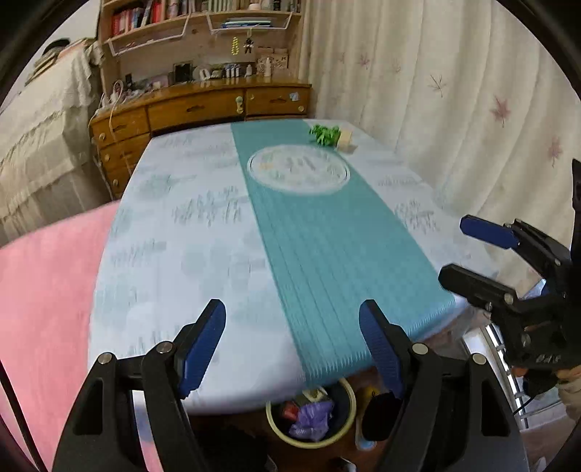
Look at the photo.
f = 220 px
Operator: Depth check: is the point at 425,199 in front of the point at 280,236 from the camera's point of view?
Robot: Nope
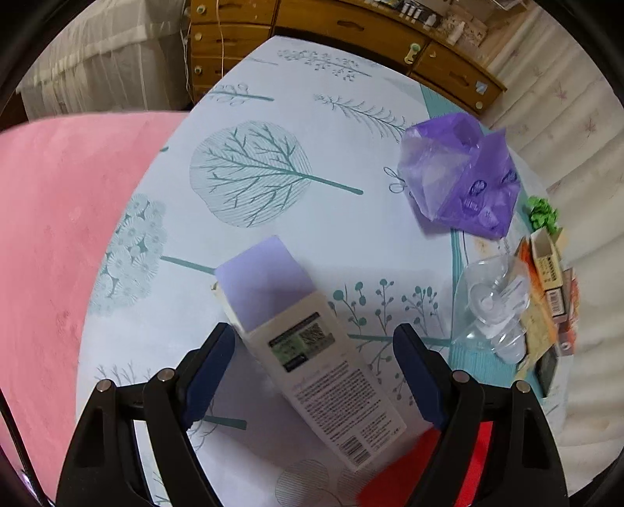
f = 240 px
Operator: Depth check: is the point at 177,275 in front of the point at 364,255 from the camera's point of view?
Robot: Yep
